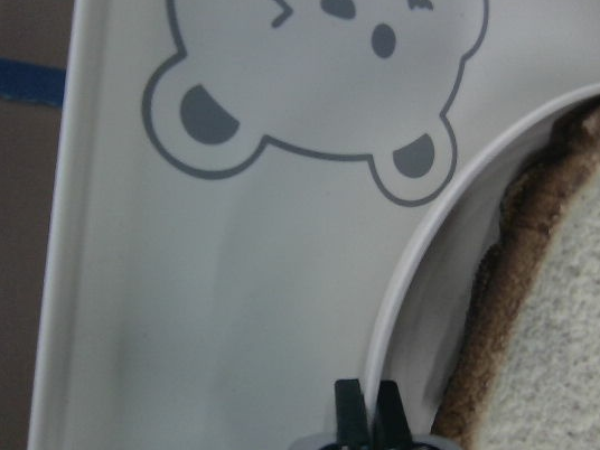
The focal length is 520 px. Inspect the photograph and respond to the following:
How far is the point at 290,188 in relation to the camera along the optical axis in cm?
16.3

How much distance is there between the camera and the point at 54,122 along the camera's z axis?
138 mm

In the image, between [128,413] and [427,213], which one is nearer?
[128,413]

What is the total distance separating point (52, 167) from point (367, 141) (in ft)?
0.307

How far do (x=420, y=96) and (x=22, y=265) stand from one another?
0.432 ft

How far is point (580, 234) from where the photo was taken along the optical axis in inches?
6.14

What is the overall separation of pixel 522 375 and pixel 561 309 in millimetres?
24

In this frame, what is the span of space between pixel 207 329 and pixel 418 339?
0.221ft

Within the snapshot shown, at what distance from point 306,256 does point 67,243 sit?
69 mm

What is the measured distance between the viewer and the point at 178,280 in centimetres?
15.2

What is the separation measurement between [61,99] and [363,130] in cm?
8.9

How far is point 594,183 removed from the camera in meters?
0.154

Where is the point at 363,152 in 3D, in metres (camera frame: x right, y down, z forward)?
(0.021, -0.024, 0.171)

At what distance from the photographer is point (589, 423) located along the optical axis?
6.33 inches

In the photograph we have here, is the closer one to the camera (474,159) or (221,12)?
(221,12)

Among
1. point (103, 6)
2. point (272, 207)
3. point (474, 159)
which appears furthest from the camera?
point (474, 159)

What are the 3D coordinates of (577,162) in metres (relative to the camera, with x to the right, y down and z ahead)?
(0.084, -0.019, 0.154)

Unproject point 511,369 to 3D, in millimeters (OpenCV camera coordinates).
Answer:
(63, 44, 153)

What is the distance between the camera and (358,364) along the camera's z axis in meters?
0.179

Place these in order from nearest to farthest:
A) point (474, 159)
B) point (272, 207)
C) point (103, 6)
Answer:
point (103, 6), point (272, 207), point (474, 159)

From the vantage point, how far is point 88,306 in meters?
0.144

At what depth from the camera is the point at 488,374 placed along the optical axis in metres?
0.152

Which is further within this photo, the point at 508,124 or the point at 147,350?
the point at 508,124
